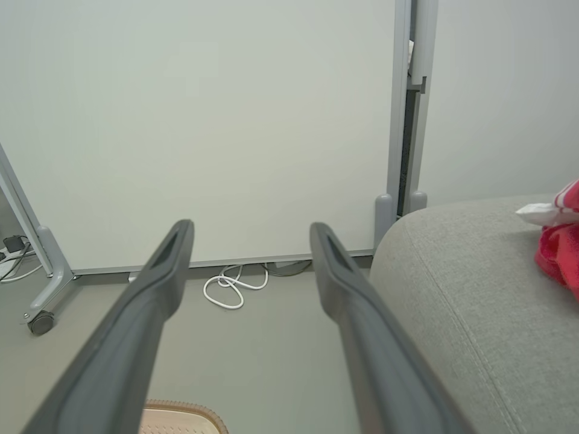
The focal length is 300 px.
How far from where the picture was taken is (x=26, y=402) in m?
0.56

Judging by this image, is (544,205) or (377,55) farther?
(377,55)

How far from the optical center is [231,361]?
0.64 metres

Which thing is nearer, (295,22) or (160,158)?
(295,22)

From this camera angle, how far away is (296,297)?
2.641ft

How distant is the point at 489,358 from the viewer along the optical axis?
0.25m

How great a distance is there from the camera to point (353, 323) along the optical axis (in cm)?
7.2

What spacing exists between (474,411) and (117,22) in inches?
31.51

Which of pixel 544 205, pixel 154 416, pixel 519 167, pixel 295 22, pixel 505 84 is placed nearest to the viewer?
pixel 544 205

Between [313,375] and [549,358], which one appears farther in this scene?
[313,375]

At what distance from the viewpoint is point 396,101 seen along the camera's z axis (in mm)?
651

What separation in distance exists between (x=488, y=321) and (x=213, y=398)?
20.29 inches

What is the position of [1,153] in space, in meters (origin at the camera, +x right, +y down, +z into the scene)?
(-0.753, -0.168, 0.670)

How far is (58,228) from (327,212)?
768 millimetres

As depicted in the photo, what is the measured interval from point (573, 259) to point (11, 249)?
5.341ft

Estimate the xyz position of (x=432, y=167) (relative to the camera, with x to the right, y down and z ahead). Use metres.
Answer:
(0.329, -0.116, 0.723)

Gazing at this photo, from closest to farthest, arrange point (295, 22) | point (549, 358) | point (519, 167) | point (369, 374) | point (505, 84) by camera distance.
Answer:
point (369, 374)
point (549, 358)
point (295, 22)
point (505, 84)
point (519, 167)

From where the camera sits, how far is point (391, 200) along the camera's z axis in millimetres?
757

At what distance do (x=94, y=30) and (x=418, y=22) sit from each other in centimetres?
65.1

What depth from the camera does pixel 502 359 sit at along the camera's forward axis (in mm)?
245

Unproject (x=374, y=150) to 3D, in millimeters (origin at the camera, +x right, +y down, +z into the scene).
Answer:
(191, -152, 700)

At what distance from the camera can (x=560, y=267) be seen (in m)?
0.26

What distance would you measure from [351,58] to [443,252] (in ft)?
1.43
